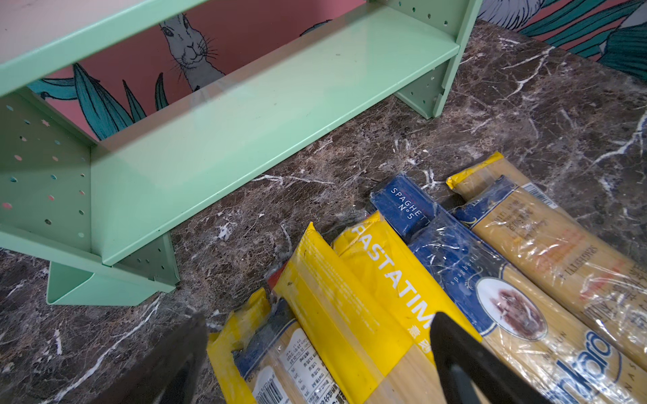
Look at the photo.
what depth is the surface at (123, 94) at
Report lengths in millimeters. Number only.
415
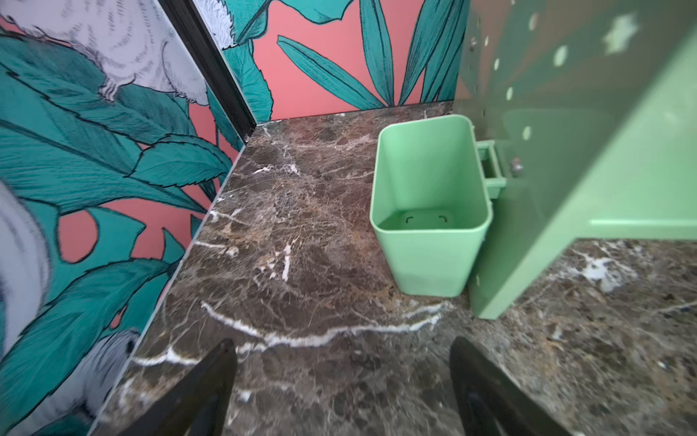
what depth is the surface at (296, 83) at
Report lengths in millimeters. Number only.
408
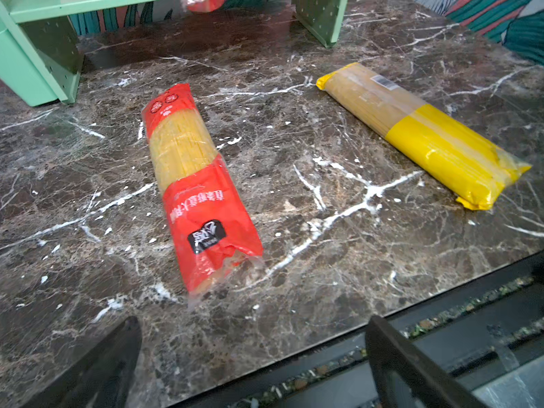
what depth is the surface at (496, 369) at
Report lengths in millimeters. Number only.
199
